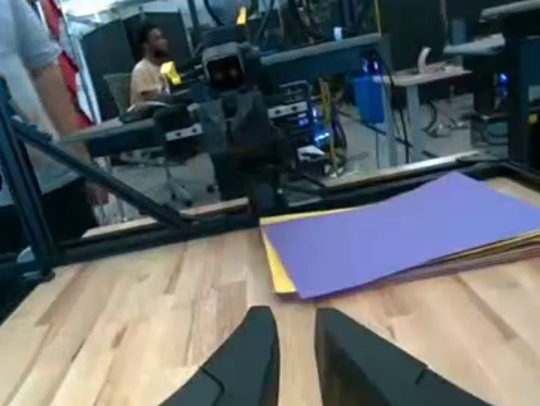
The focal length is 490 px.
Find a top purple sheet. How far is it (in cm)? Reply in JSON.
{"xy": [345, 248], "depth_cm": 55.4}
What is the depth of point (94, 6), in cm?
279.6
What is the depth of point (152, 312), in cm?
51.2
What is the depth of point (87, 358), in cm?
45.2
